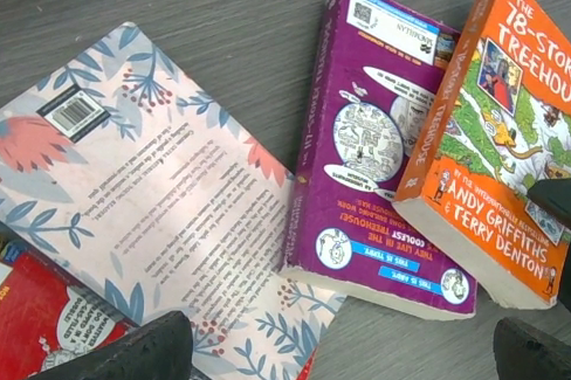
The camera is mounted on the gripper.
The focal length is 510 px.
Input: From the tips of the fingers, how far forward along the approach axis is the orange book at (513,122)?
Output: 7.9in.
Input: Tell me how much farther the gripper must advance to line up with the purple book at (358,253).
Output: 4.3in.
Input: Should the end effector go left or right so it's aligned with the orange book at (513,122)?
Output: Right.
Input: What side-to-side motion aligns the claw with the purple book at (358,253)?
Output: 0.3in right.
